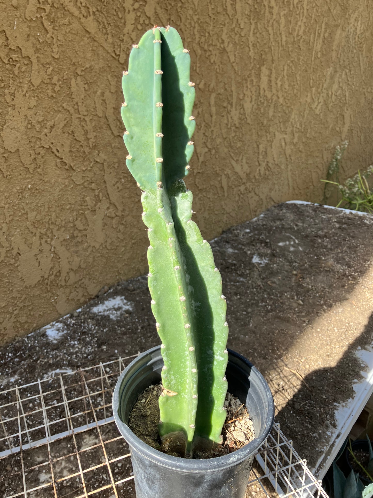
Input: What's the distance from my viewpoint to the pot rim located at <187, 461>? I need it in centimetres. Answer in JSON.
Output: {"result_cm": 49.7}
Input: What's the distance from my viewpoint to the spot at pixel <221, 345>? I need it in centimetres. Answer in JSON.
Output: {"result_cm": 54.9}
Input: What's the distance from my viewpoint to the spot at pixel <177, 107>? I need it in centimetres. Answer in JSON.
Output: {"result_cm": 51.1}
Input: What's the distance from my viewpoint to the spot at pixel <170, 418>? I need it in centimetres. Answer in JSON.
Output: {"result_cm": 56.0}
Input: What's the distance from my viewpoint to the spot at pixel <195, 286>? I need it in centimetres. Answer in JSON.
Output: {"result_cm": 54.4}
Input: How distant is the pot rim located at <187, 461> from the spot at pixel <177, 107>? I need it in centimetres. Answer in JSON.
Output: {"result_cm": 36.6}
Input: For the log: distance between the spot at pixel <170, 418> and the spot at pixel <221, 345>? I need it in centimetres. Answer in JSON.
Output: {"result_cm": 10.5}
